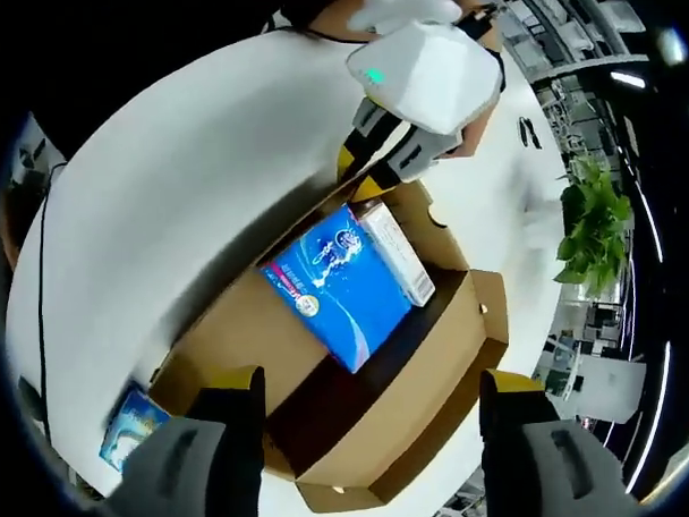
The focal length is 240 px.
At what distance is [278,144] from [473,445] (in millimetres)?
806

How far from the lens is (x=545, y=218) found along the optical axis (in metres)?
0.443

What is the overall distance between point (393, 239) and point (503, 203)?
41.5cm

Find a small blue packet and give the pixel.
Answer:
(128, 429)

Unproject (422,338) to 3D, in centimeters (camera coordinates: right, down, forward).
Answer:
(7.4, 7.7, 21.3)

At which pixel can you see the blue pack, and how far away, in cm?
(343, 286), 20.7 cm

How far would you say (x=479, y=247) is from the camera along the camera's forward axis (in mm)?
403

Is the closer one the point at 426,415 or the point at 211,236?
the point at 211,236

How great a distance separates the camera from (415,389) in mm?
219

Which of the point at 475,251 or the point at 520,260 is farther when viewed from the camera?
the point at 520,260

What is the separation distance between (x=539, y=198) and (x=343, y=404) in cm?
88.3

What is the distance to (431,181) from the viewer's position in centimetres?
34.4

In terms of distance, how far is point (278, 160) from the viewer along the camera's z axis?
24.3 cm

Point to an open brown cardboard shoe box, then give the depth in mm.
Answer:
[436, 363], 232 mm

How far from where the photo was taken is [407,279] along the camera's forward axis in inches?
9.15

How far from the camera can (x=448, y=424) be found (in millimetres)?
244

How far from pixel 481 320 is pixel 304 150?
0.314 metres

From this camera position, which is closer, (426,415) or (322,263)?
(322,263)

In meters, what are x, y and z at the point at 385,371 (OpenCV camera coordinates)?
(0.038, 0.107, 0.207)

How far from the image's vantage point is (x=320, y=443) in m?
0.175
